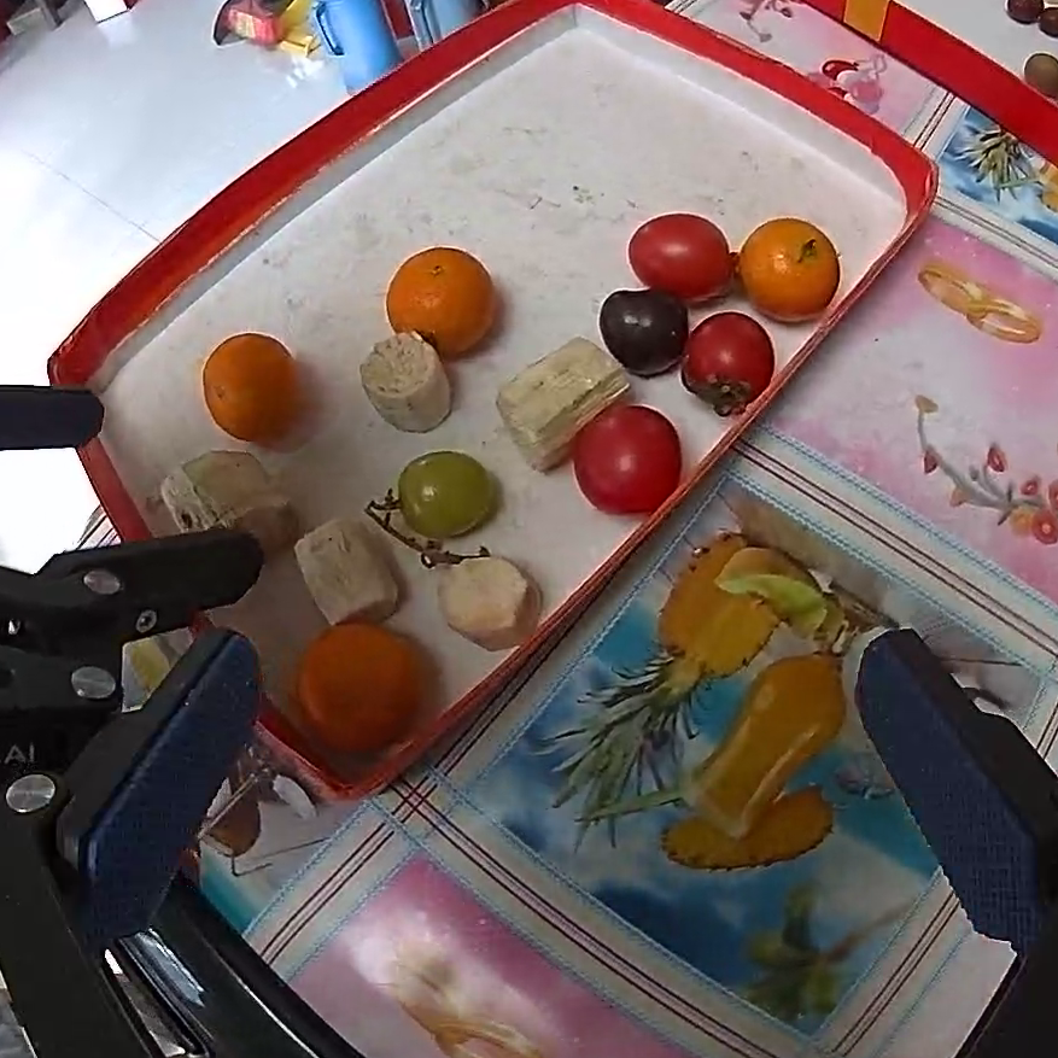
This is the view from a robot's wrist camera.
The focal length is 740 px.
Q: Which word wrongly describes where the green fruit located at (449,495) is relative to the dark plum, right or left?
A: right
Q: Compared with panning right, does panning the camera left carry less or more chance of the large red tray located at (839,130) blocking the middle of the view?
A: less
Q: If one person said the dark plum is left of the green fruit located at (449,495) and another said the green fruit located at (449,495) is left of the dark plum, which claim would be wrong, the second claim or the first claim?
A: the first claim
